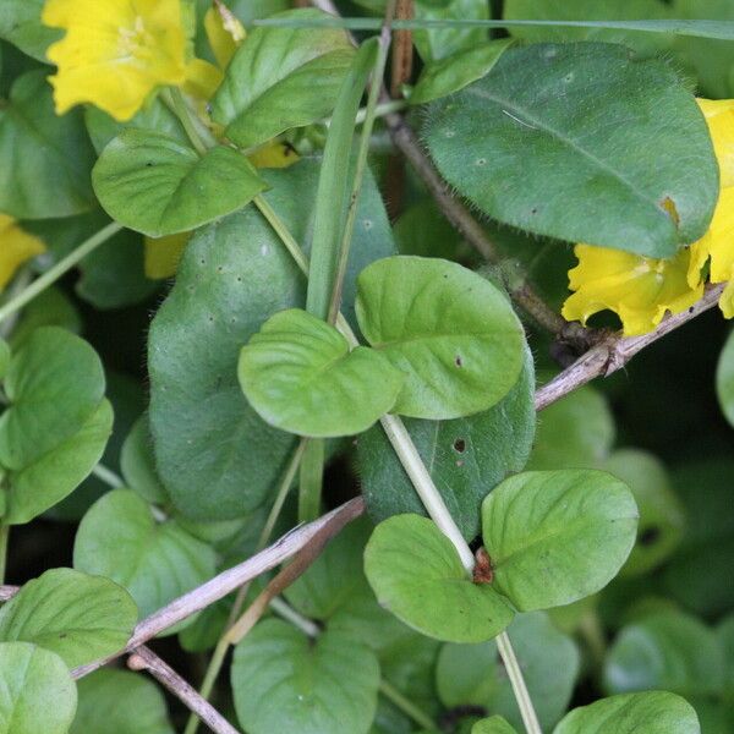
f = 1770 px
Question: Tell me how far into the scene the spot at pixel column 138, row 580 sits, measured from the camera. Give it in centimeters.
Answer: approximately 27.6 centimeters

Question: Work out whether the spot at pixel column 28, row 258 or the spot at pixel column 266, row 456 is the more distant one.
Answer: the spot at pixel column 28, row 258

Question: Q: distance between the opposite leaf pair at column 403, row 362 and the green leaf at column 217, row 338, in centimeters?
Answer: approximately 3.2 centimeters

Question: Kindly provide the distance between the spot at pixel column 138, row 580 and the spot at pixel column 266, row 456. Give it in centimeters.
Answer: approximately 2.8 centimeters

Question: Need depth of the green leaf at column 217, row 338 from the camera. Give it in centimeters.
Answer: approximately 26.5 centimeters

Question: i need the depth for the opposite leaf pair at column 403, row 362
Give it in centimeters.
Answer: approximately 25.0 centimeters

